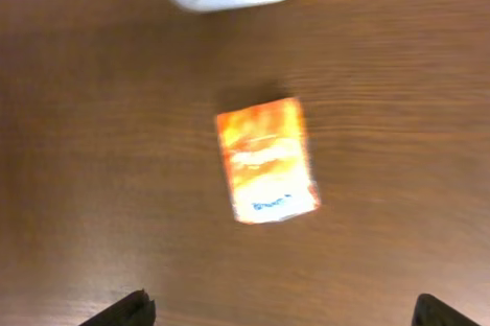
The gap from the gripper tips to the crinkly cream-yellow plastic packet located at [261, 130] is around 0.143 m.
